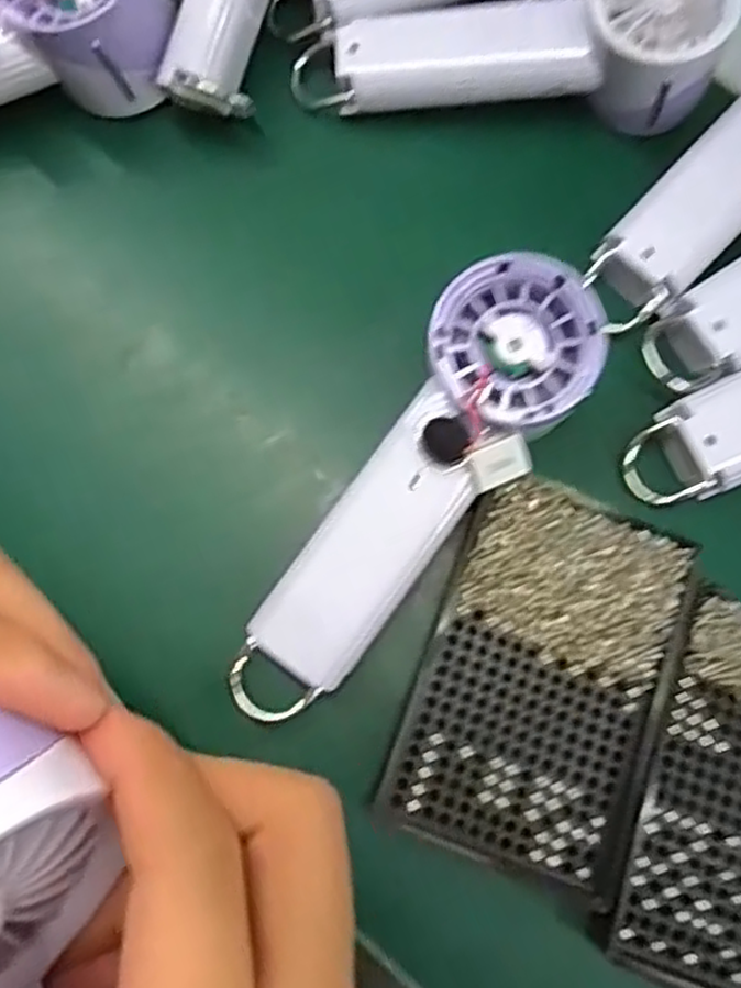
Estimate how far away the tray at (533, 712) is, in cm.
30.3
